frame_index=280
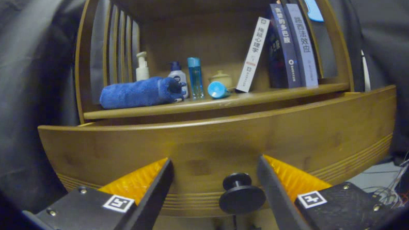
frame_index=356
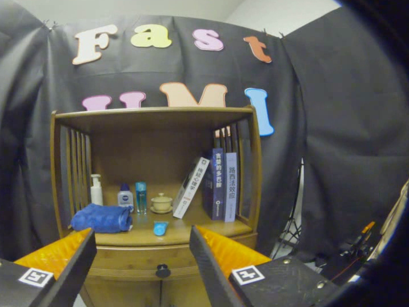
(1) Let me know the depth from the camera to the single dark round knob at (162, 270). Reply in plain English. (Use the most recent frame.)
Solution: The photo places the single dark round knob at (162, 270) at a depth of 36.3 cm.
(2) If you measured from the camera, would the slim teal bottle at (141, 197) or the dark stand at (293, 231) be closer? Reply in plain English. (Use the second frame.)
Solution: Of the slim teal bottle at (141, 197) and the dark stand at (293, 231), the one in front from the camera's view is the slim teal bottle.
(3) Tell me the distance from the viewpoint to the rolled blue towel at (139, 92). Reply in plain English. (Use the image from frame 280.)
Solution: The camera depth at the rolled blue towel at (139, 92) is 31.0 cm.
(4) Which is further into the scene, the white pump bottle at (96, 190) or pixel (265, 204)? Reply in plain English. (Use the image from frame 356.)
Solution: Between the white pump bottle at (96, 190) and pixel (265, 204), the one lying at greater depth is pixel (265, 204).
